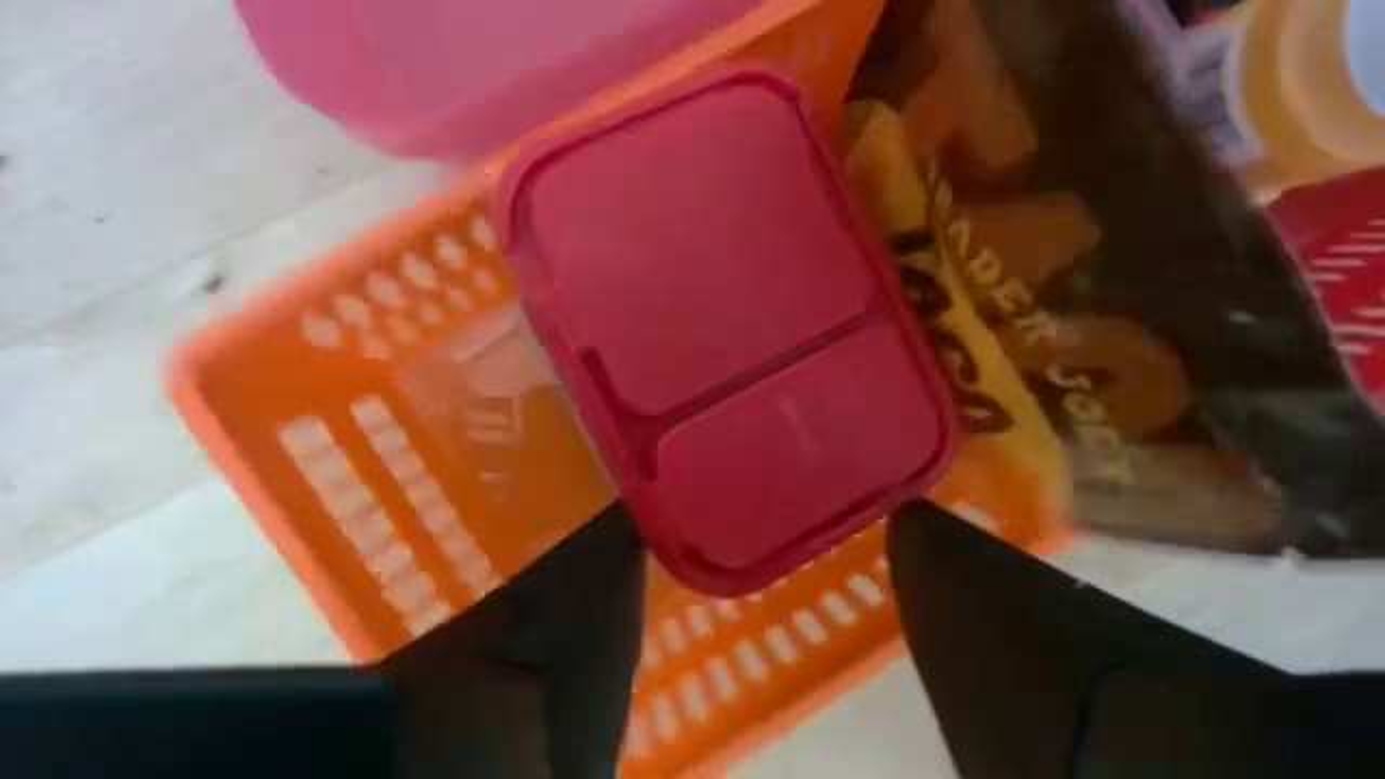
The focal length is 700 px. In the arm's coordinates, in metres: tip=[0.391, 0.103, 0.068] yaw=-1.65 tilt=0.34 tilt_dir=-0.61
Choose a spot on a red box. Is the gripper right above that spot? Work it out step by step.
Red box: at (726, 325)
Spot straight below the gripper: (763, 520)
Offset right in the picture ≈ -0.008 m
Offset up in the picture ≈ 0.029 m
Picture right, in the arm's axes = (cos(yaw), sin(yaw)) = (cos(-1.65), sin(-1.65)) = (-0.079, -0.997)
Picture up, in the arm's axes = (-sin(yaw), cos(yaw)) = (0.997, -0.079)
Move = offset right × picture right + offset up × picture up = -0.008 × (-0.079, -0.997) + 0.029 × (0.997, -0.079) = (0.030, 0.006) m
New position = tip + move = (0.391, 0.103) + (0.030, 0.006) = (0.421, 0.109) m
Length of the move = √(0.030² + 0.006²) = 0.031 m
Lined up (within 0.02 m)? 0.031 ≥ 0.02, so no
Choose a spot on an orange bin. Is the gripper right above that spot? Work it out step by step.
Orange bin: at (325, 433)
Spot straight below the gripper: (763, 520)
Offset right in the picture ≈ -0.078 m
Offset up in the picture ≈ 0.011 m
Picture right, in the arm's axes = (cos(yaw), sin(yaw)) = (cos(-1.65), sin(-1.65)) = (-0.079, -0.997)
Picture up, in the arm's axes = (-sin(yaw), cos(yaw)) = (0.997, -0.079)
Move = offset right × picture right + offset up × picture up = -0.078 × (-0.079, -0.997) + 0.011 × (0.997, -0.079) = (0.017, 0.077) m
New position = tip + move = (0.391, 0.103) + (0.017, 0.077) = (0.408, 0.180) m
Length of the move = √(0.017² + 0.077²) = 0.079 m
Lined up (within 0.02 m)? 0.079 ≥ 0.02, so no
